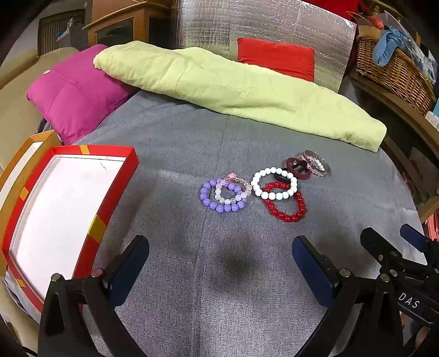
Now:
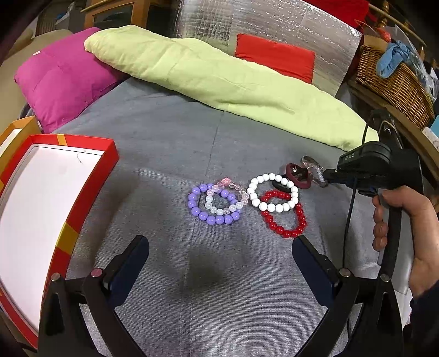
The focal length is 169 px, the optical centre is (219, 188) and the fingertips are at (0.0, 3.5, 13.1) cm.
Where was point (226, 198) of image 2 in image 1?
[233, 190]
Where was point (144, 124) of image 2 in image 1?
[157, 132]
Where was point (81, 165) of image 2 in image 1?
[105, 170]
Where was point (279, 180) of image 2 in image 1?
[280, 173]
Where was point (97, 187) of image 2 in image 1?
[121, 187]
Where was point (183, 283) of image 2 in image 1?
[196, 260]
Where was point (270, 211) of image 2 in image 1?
[271, 199]
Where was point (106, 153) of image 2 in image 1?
[128, 158]
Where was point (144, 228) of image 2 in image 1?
[164, 218]
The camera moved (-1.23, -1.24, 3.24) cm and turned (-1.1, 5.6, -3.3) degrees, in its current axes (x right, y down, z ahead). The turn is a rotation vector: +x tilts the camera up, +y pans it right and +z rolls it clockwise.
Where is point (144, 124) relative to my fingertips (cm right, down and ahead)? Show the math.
Same point in image 1: (157, 132)
Lens distortion: too large to triangulate
Estimated depth ~ 25.7 cm
Right of the camera ~ -13.0 cm
Down from the camera ~ -11.1 cm
From the fingertips = (right, down, depth) - fingertips = (-13.0, -11.1, 25.7) - (0.0, 3.5, 13.1) = (-13.0, -14.6, 12.6) cm
Between the fingers? no
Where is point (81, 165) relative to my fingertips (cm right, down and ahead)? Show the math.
Same point in image 1: (105, 170)
Lens distortion: too large to triangulate
Estimated depth ~ 17.2 cm
Right of the camera ~ -18.8 cm
Down from the camera ~ -3.2 cm
From the fingertips = (right, down, depth) - fingertips = (-18.8, -3.2, 17.2) - (0.0, 3.5, 13.1) = (-18.8, -6.7, 4.1) cm
Between the fingers? no
